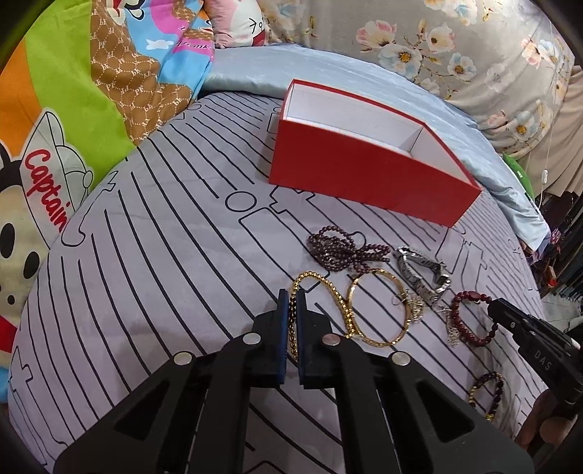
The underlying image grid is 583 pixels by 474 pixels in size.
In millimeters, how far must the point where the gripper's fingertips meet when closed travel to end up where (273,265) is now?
30

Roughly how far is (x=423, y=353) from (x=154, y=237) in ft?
0.716

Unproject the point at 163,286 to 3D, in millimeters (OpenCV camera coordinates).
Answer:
(-82, 32, 125)

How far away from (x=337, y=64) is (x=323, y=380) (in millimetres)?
946

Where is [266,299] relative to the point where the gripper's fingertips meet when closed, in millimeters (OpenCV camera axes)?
(-16, 5, 6)

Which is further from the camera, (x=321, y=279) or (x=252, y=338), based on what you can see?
(x=321, y=279)

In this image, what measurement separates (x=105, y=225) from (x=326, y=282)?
18.2 centimetres

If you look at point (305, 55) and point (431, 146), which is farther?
point (305, 55)

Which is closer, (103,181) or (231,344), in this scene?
(231,344)

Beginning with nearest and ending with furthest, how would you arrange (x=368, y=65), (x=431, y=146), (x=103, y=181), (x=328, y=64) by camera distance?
(x=103, y=181), (x=431, y=146), (x=328, y=64), (x=368, y=65)

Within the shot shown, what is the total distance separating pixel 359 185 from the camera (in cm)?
19.5

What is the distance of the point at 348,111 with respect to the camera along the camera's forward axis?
0.973ft

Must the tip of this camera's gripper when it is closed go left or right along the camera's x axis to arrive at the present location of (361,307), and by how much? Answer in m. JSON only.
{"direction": "right", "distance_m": 0.049}

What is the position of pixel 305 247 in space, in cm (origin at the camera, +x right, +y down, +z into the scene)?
(1.1, 0.8, 16.8)

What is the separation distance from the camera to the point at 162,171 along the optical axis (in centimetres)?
18.5

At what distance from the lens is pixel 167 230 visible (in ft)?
0.490

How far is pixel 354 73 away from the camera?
0.617 metres

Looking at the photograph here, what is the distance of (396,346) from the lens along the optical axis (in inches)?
5.18

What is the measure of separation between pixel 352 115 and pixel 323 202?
196 millimetres

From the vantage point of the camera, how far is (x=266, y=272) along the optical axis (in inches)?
5.85

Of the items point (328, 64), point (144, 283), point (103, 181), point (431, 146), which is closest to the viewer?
point (144, 283)

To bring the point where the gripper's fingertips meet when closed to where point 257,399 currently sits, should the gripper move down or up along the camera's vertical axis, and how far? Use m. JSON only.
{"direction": "down", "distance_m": 0.054}

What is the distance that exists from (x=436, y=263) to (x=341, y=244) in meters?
0.100

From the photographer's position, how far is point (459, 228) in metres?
0.232

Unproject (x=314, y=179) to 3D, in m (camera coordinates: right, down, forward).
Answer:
(0.020, -0.051, 0.195)

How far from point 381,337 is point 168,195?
0.656 feet

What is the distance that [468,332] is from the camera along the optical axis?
140mm
